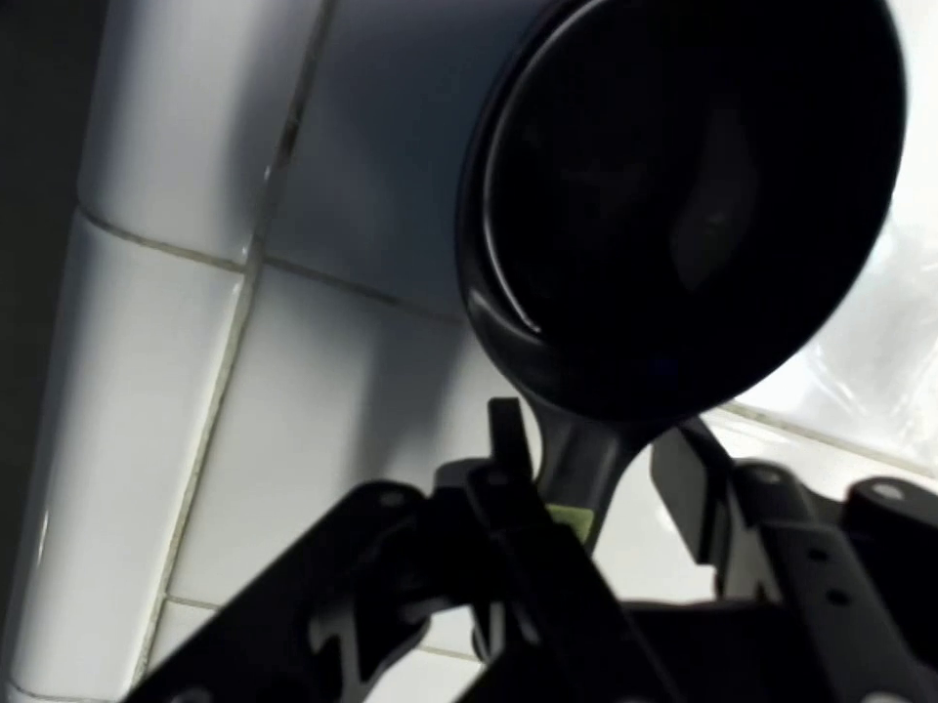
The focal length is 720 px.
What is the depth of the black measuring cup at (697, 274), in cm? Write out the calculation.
Physical span: about 7.8 cm
Endpoints: (460, 274), (857, 274)
Apparent span = 857 - 460 = 397 px
Distance from the camera = focal length * physical span / apparent span = 720 * 7.8 / 397 = 14.1 cm
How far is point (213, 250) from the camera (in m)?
0.163
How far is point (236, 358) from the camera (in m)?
0.177
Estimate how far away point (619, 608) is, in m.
0.089
